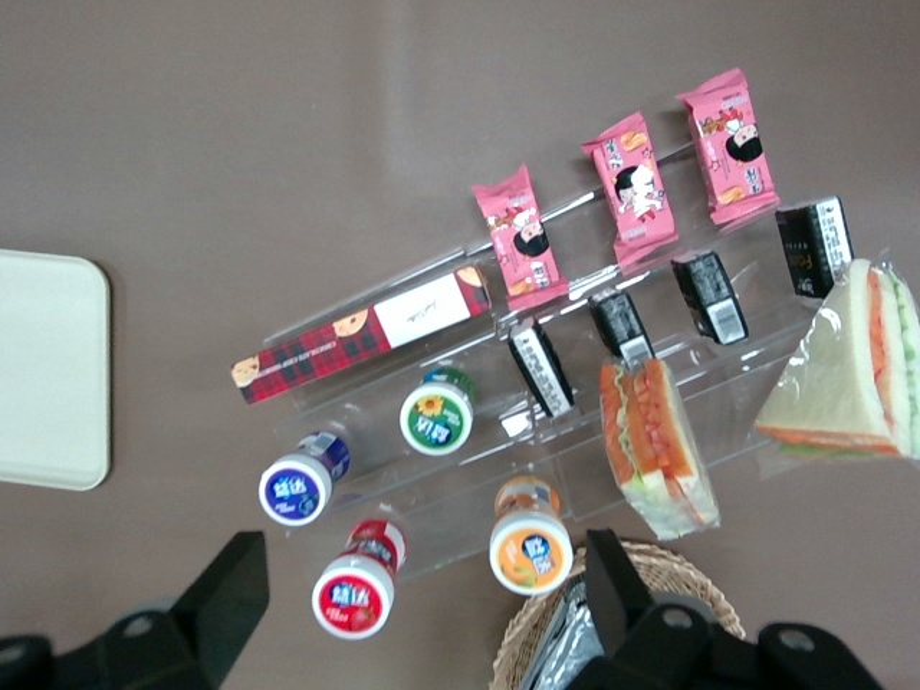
Operator: what's the in-plane offset to the sandwich from the tool tip's line
Robot: right by 24.3 centimetres / up by 0.7 centimetres
Operator: What's the along-axis gap between the gripper tips and the sandwich?
Robot: about 18.6 centimetres
